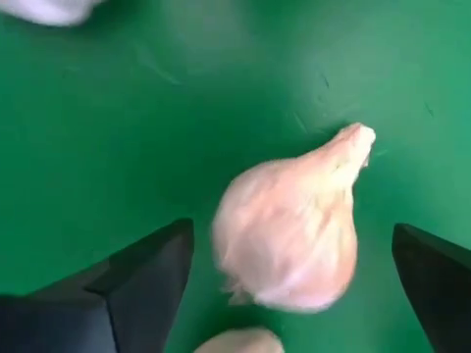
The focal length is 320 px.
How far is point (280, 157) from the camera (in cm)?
11.8
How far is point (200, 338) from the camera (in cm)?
13.9
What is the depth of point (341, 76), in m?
0.111
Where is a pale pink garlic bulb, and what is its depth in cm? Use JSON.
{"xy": [289, 244], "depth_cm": 8.3}
